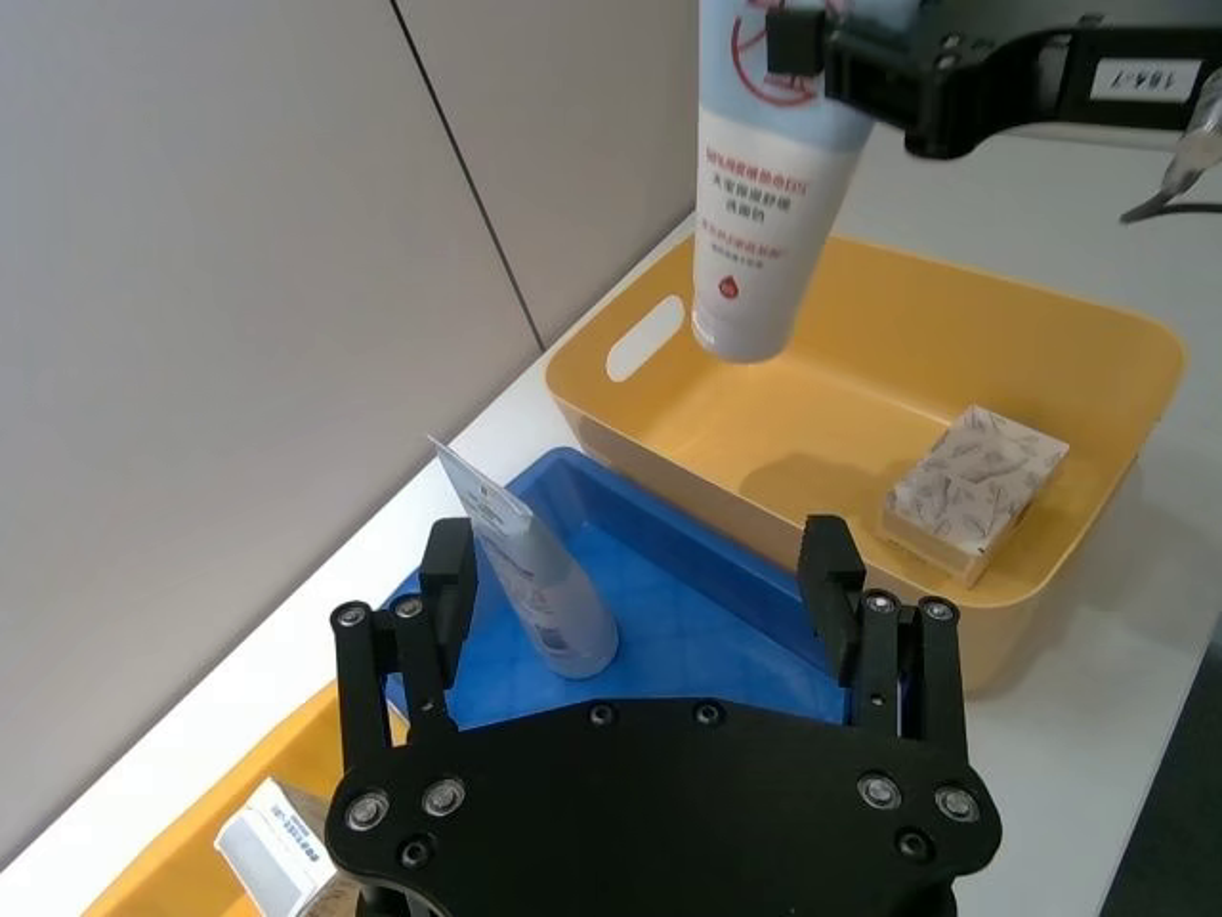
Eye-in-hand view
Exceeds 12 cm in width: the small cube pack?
No
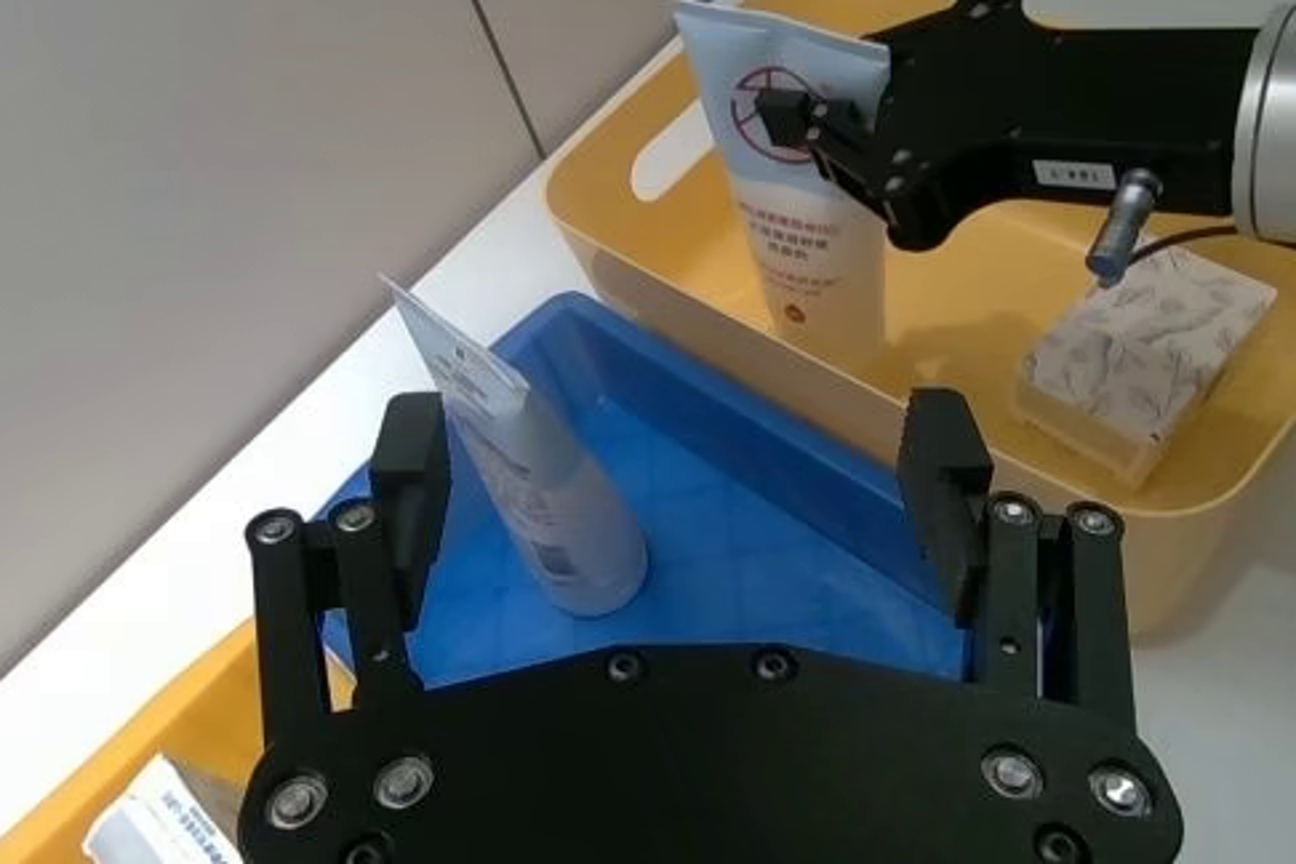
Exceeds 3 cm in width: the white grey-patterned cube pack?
Yes
